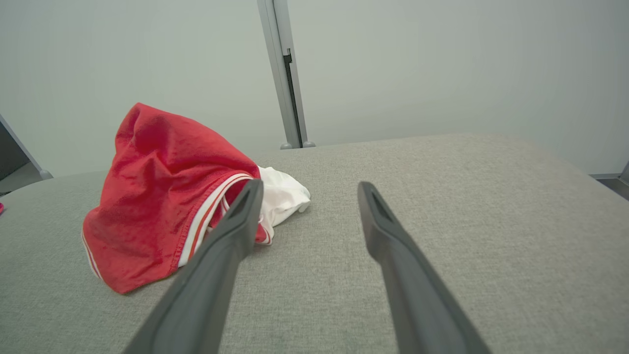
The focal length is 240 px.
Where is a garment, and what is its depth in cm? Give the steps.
Position in the image: (180, 173)
Edge pixels: (92, 268), (208, 128)
Apparent size = sqrt((208 - 92)**2 + (268 - 128)**2) = 182 px
Actual size ~ 16.0 cm
Depth = focal length * actual size / apparent size = 240 * 16.0 / 182 = 21.1 cm
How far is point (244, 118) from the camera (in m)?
0.715
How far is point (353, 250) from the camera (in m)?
0.222
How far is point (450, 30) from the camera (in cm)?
55.2
